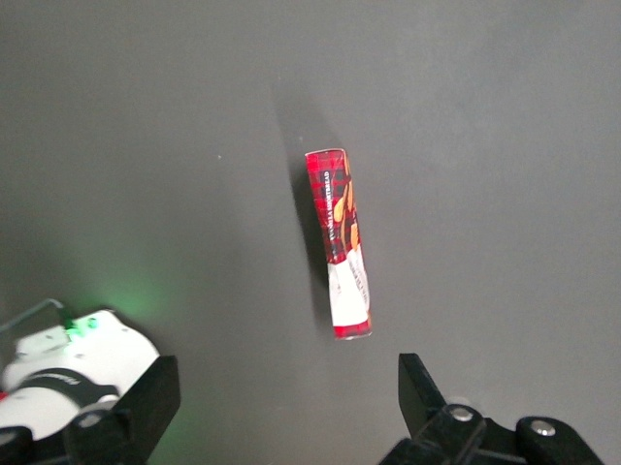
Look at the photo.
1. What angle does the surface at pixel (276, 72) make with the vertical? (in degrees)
90
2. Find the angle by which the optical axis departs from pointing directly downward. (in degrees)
10
